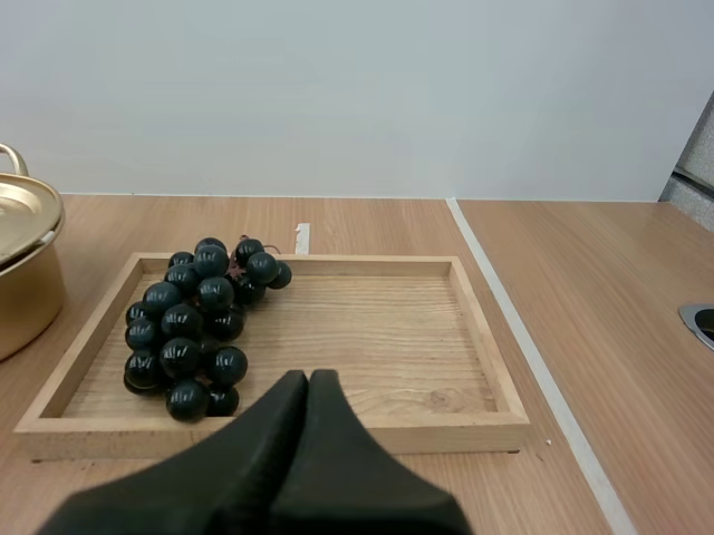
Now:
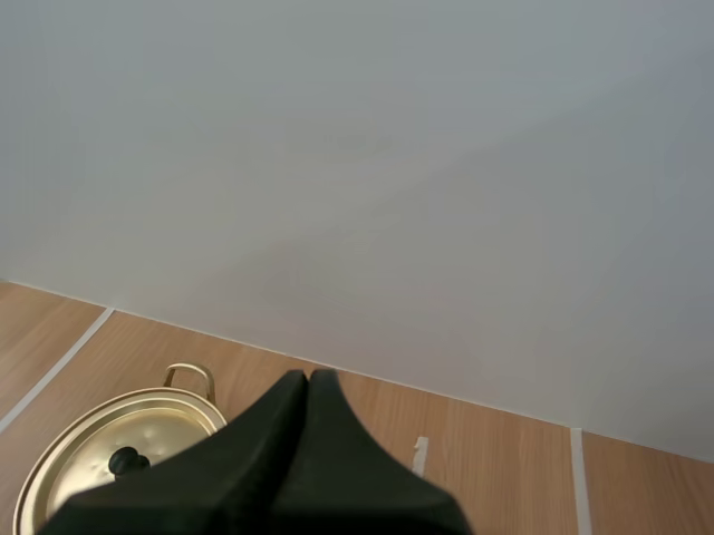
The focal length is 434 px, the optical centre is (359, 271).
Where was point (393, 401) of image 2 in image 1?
[265, 207]
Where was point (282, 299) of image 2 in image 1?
[112, 96]
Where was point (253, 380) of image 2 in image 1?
[92, 215]
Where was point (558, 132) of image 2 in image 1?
out of view
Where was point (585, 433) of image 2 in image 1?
[459, 200]
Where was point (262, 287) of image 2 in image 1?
[83, 80]
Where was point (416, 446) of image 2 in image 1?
[297, 229]
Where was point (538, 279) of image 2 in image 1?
out of view
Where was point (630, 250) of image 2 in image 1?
out of view
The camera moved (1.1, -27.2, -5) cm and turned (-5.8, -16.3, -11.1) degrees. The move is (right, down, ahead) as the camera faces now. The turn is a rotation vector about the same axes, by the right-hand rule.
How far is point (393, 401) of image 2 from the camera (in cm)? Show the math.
In image 1: (265, 207)
Lens distortion: small
Corrected for the turn = (265, 207) rotated by (5.8, 16.3, 11.1) degrees = (407, 158)
Parallax in y = 158 − 401 = -243 px
Pixels from centre = 158 − 271 = -113 px
Depth = (focal length × move down − pixels from centre × move ahead) ÷ parallax = (434 × (-27.2) − (-113) × (-5)) ÷ (-243) = (-11804.8 − 565) ÷ (-243) = -12369.8 ÷ (-243) = 50.9 cm
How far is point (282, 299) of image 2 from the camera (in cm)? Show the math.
In image 1: (112, 96)
Lens distortion: small
Corrected for the turn = (112, 96) rotated by (5.8, 16.3, 11.1) degrees = (286, 32)
Parallax in y = 32 − 299 = -267 px
Pixels from centre = 32 − 271 = -239 px
Depth = (focal length × move down − pixels from centre × move ahead) ÷ parallax = (434 × (-27.2) − (-239) × (-5)) ÷ (-267) = (-11804.8 − 1195) ÷ (-267) = -12999.8 ÷ (-267) = 48.7 cm
